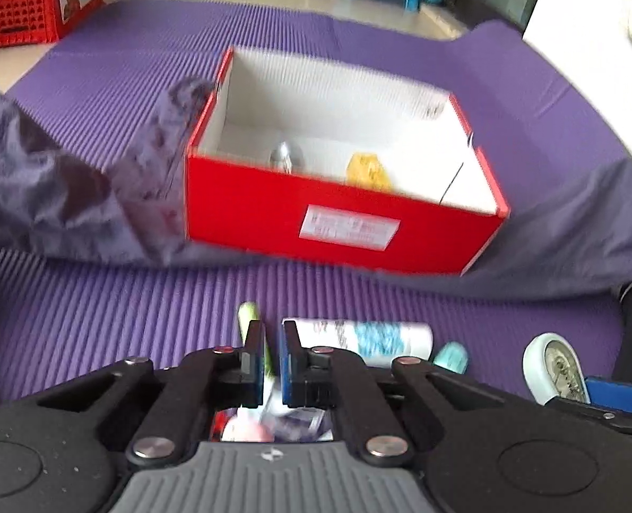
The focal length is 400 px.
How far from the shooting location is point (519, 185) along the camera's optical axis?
0.59 meters

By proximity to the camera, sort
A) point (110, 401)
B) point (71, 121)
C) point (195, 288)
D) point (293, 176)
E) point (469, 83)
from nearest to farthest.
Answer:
point (110, 401), point (293, 176), point (195, 288), point (71, 121), point (469, 83)

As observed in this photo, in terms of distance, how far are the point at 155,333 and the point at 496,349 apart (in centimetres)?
33.1

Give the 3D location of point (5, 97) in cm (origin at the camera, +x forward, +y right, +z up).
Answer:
(26.5, -28.8, 14.7)

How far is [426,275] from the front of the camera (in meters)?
0.40

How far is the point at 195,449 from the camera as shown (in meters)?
0.06

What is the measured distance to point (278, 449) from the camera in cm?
6.2

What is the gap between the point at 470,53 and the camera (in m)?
0.98

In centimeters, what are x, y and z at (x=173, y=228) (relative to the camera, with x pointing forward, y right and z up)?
(35.9, -13.5, 2.6)

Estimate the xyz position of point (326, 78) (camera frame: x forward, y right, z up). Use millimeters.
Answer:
(448, 17, 215)

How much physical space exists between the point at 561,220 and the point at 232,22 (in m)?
0.83

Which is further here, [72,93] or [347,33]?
[347,33]

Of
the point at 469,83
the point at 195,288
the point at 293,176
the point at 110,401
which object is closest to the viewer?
the point at 110,401

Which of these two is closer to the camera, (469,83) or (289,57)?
(289,57)

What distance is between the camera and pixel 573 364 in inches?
9.05

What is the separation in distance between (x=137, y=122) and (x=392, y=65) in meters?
0.59

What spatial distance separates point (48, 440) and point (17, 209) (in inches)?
12.13

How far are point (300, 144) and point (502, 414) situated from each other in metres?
0.47

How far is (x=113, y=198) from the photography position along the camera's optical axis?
327 millimetres

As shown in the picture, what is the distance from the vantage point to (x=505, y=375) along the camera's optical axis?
1.175ft

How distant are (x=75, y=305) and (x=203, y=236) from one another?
136mm

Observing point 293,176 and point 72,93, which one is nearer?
point 293,176

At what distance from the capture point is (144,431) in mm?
63
